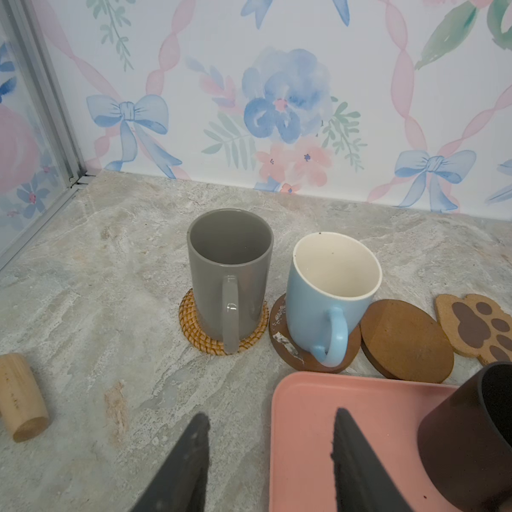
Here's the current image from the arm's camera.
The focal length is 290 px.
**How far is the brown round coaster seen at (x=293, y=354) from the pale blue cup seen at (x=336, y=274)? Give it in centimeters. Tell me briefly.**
They're about 9.3 centimeters apart.

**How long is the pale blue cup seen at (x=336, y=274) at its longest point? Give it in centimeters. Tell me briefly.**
Probably 11.7 centimeters.

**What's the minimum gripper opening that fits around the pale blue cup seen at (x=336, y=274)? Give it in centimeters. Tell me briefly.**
Roughly 7.1 centimeters.

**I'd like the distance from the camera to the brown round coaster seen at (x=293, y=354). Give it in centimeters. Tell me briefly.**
Looks like 31.1 centimeters.

